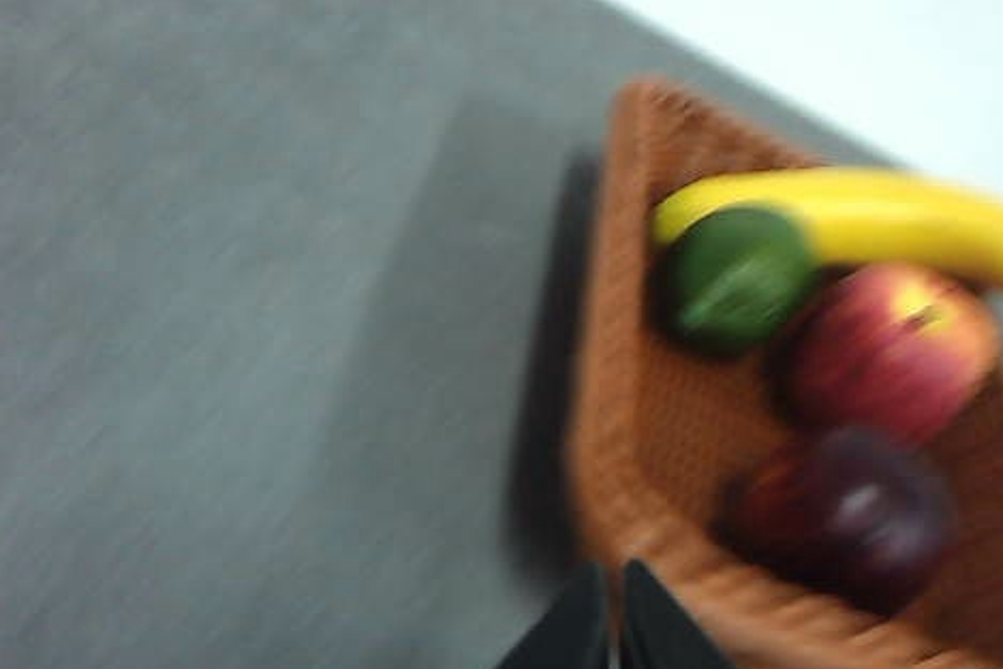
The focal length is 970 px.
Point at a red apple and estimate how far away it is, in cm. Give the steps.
Location: (890, 345)
Opposite edges: (804, 335), (987, 370)
Size in pixels = sqrt((987 - 804)^2 + (370 - 335)^2) = 186 px
Physical size: about 6.8 cm
Distance from the camera = focal length * physical size / size in pixels = 970 * 6.8 / 186 = 35.5 cm
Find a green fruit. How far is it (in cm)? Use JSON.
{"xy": [734, 272], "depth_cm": 36.5}
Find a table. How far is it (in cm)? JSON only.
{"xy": [172, 377], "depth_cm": 27.1}
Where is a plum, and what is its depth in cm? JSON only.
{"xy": [847, 514], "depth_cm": 28.1}
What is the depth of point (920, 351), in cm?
34.9
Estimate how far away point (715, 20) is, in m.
0.706
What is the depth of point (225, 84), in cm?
38.8
